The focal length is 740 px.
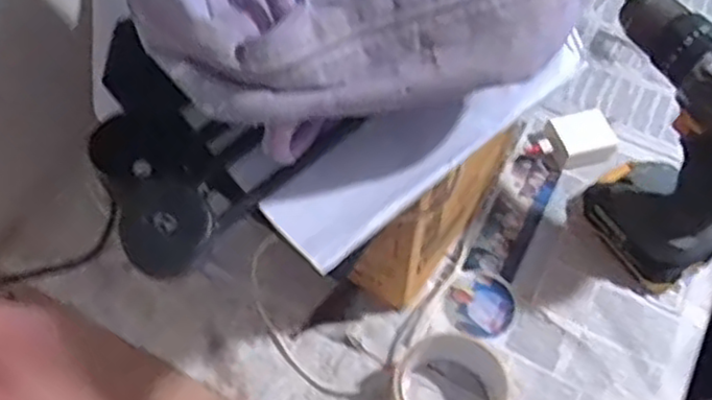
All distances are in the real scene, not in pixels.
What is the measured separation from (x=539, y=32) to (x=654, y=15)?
235 mm

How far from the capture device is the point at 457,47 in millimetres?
362

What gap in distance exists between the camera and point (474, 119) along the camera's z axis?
43.2cm

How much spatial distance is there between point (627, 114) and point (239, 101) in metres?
0.532

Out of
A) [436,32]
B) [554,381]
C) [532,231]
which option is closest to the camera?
[436,32]

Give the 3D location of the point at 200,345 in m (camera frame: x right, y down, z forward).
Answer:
(-0.128, 0.120, 0.606)

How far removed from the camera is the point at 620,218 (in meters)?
0.632

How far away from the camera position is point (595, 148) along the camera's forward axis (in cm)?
72.4

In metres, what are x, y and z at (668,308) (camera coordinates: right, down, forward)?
(0.273, 0.095, 0.633)

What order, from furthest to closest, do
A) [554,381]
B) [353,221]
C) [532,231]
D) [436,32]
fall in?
[532,231] → [554,381] → [353,221] → [436,32]

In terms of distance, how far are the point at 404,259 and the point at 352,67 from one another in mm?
224

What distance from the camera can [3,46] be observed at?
57.3 cm

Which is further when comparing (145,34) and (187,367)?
(187,367)

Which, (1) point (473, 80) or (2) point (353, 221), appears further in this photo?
(2) point (353, 221)

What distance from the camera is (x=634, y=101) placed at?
77.8 centimetres

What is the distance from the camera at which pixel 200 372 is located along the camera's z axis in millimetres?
596

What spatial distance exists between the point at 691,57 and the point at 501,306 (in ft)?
0.819

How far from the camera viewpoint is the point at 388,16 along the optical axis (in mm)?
363

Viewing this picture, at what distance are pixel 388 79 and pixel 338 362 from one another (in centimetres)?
31.0

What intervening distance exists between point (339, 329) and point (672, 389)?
281 mm

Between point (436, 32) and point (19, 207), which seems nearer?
point (436, 32)

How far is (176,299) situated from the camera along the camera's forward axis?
0.627m

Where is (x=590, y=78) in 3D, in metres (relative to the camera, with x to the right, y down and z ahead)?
(0.248, -0.127, 0.776)
